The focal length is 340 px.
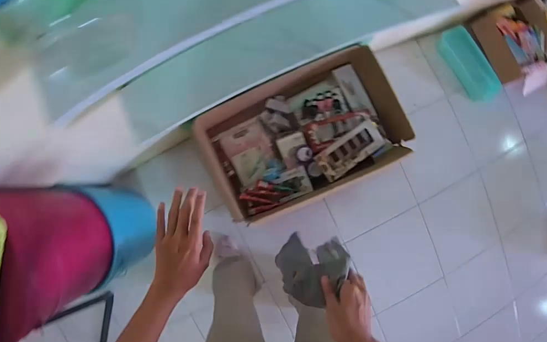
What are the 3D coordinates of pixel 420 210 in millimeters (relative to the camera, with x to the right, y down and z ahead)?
(530, 130, 1133)

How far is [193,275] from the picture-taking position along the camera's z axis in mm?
443

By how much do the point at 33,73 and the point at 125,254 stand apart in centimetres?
67.3

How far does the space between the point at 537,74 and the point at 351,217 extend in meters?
0.956

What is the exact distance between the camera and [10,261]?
0.407 m

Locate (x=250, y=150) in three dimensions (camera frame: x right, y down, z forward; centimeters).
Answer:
(-7.3, -6.7, 111.1)

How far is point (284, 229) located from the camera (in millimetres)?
1191

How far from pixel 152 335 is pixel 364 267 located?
3.055 ft

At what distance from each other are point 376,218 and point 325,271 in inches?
29.76

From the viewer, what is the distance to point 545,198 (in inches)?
45.24

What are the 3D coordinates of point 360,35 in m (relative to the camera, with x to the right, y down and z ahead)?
(0.141, -0.220, 0.506)

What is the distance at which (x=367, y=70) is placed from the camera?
100.6 cm

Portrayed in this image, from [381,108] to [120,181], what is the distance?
896 millimetres

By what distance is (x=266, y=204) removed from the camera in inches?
40.48

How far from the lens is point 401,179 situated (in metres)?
1.148

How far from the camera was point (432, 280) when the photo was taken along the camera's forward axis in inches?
44.03

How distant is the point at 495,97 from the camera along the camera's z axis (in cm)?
111.0
